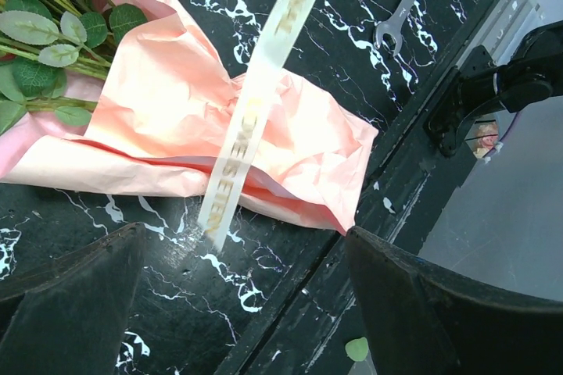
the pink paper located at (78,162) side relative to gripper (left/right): Left.
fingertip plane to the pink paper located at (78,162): 0.069 meters.
